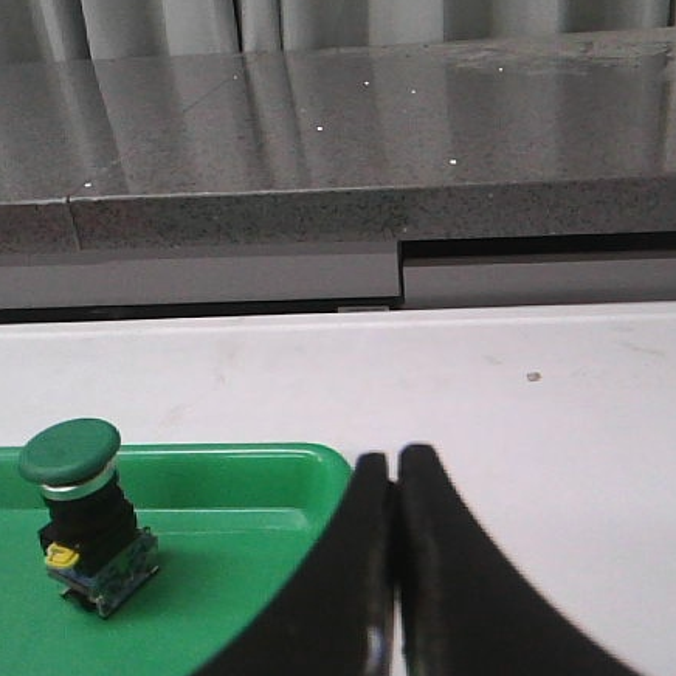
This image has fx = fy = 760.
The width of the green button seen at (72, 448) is 36 mm.
